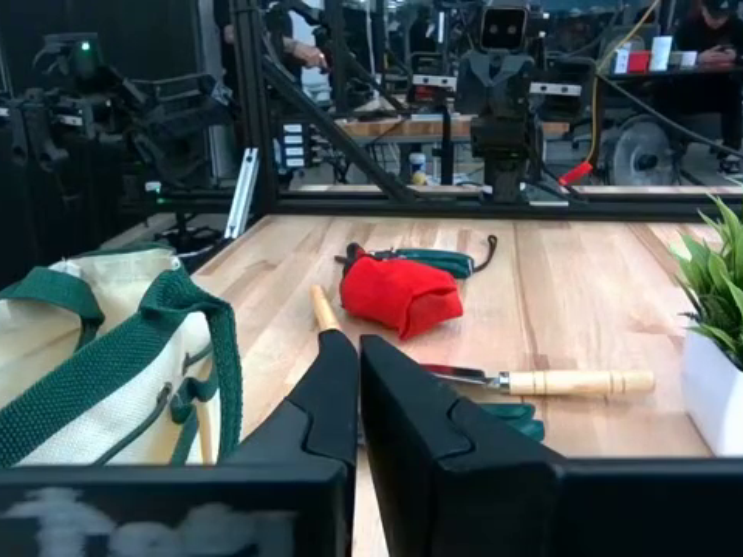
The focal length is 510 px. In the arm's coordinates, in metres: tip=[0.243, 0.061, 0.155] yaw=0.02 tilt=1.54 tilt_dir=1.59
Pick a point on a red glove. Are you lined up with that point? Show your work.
Red glove: pixel (398, 293)
Spot straight below the gripper: below the picture
Error right in the picture ≈ 0.045 m
Error up in the picture ≈ 0.295 m
Picture right, in the arm's axes = (cos(yaw), sin(yaw)) = (cos(0.02), sin(0.02)) = (1.000, 0.020)
Picture up, in the arm's axes = (-sin(yaw), cos(yaw)) = (-0.020, 1.000)
Move = error right × picture right + error up × picture up = 0.045 × (1.000, 0.020) + 0.295 × (-0.020, 1.000) = (0.039, 0.296) m
Target = tip + move = (0.243, 0.061) + (0.039, 0.296) = (0.282, 0.357) m
Length of the move = √(0.039² + 0.296²) = 0.299 m
Lined up (within 0.02 m)? 0.299 ≥ 0.02, so no
